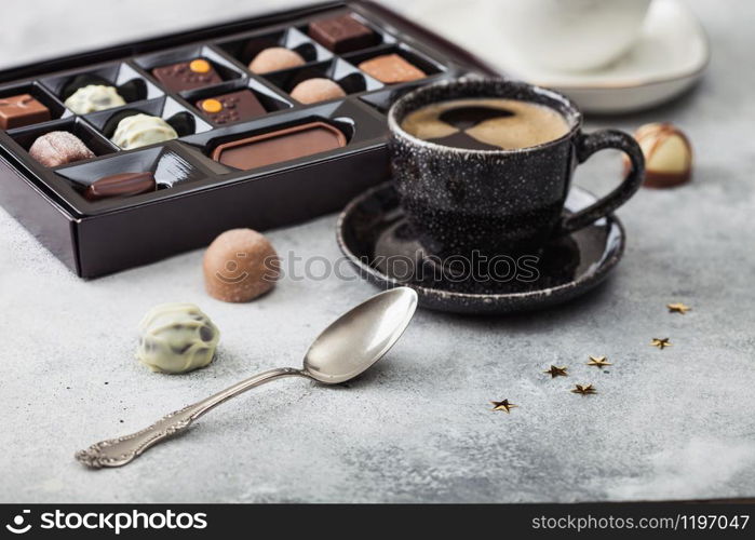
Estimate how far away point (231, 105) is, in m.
0.98
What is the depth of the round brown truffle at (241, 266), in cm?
89.6
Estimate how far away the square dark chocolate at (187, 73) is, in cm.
101.3
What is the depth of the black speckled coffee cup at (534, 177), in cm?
88.6
